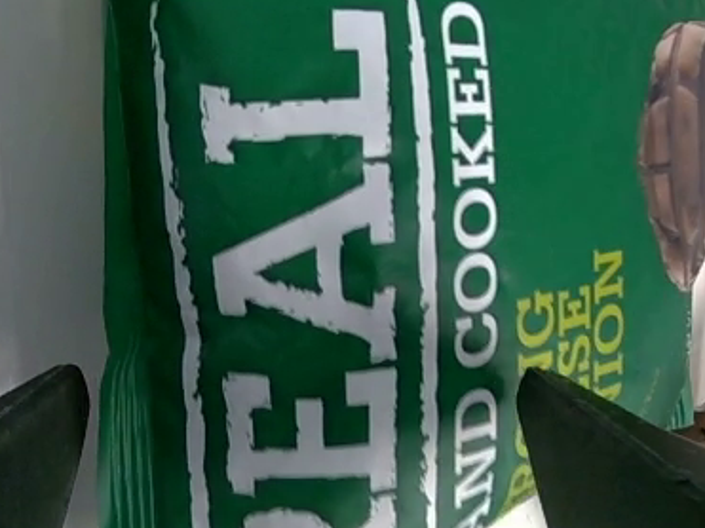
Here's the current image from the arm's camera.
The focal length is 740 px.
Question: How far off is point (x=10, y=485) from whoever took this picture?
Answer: Approximately 11 centimeters

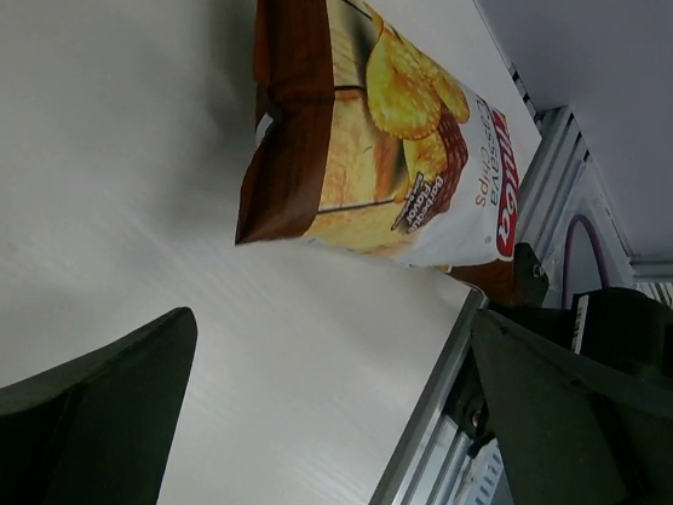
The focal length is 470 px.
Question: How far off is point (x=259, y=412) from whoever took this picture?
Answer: Approximately 29 centimeters

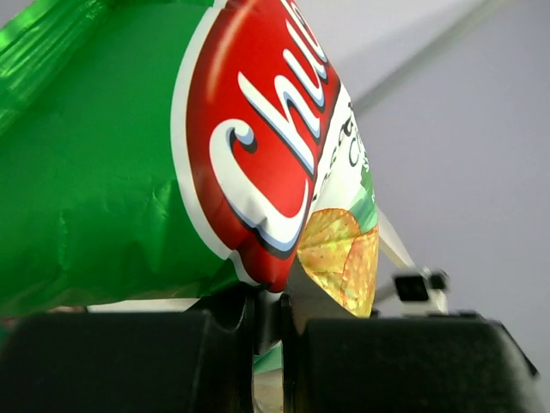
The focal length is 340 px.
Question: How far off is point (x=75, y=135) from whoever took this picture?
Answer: Approximately 8 centimeters

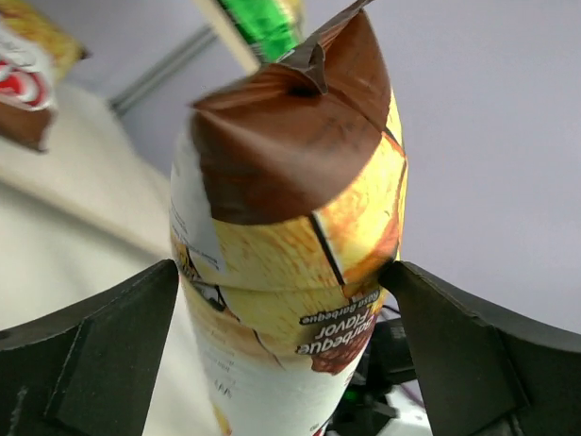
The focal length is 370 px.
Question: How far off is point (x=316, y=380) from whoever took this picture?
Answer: Approximately 16 centimeters

